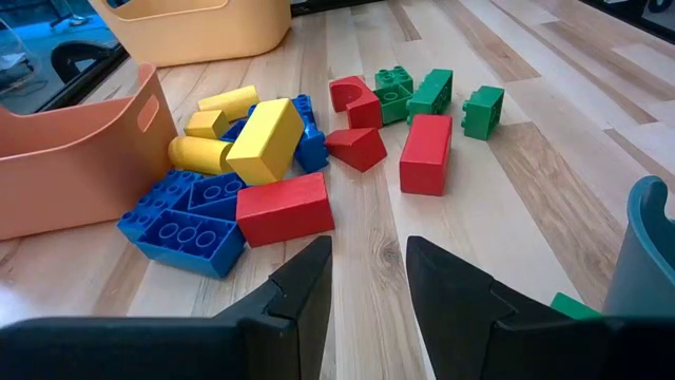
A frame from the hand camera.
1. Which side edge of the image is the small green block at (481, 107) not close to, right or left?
left
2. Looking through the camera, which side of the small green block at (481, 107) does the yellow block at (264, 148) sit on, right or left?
left
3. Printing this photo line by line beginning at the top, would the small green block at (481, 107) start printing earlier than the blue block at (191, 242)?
yes
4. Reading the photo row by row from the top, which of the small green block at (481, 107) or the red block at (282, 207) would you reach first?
the small green block
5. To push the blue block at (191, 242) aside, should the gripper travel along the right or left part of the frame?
left
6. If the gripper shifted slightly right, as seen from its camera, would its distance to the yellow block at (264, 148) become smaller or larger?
larger
